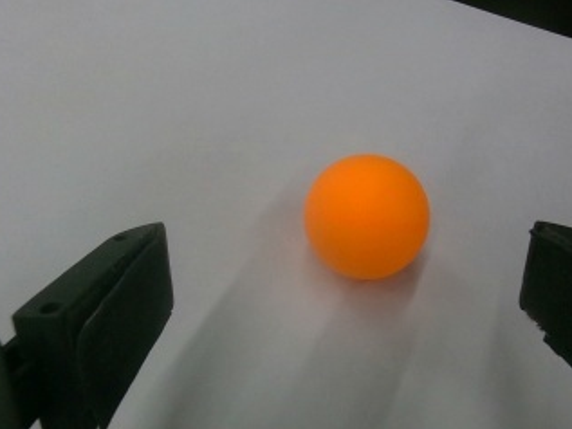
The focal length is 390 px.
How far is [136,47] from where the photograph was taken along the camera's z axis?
216 mm

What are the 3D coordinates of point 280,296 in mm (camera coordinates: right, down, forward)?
(-2, 27, 130)

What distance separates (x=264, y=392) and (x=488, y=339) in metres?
0.074

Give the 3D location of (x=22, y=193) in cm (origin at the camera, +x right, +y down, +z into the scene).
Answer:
(-9.8, -0.8, 15.0)

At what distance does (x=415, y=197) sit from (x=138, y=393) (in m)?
0.096

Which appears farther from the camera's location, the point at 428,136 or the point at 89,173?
the point at 428,136

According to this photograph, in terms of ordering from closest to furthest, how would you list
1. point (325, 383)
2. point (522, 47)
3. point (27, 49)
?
point (325, 383)
point (27, 49)
point (522, 47)

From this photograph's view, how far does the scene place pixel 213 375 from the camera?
0.114 meters

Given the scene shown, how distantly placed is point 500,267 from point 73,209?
0.525 ft

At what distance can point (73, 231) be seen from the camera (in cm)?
14.1

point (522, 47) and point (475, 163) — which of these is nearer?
point (475, 163)

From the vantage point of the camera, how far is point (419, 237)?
116 mm

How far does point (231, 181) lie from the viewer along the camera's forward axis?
16.1 cm

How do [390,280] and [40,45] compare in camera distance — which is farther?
[40,45]

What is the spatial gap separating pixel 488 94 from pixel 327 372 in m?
0.181

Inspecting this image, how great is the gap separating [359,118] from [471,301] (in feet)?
0.336

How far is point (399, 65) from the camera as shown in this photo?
226 mm

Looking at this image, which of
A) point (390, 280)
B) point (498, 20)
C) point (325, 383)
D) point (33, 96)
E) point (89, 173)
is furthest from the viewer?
point (498, 20)

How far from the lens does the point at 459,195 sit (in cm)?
16.4

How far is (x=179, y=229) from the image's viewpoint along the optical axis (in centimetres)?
14.5

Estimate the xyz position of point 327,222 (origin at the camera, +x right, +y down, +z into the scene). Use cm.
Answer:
(1.2, 0.2, 11.4)

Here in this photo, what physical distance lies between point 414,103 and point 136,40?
156 millimetres

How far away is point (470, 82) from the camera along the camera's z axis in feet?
0.723
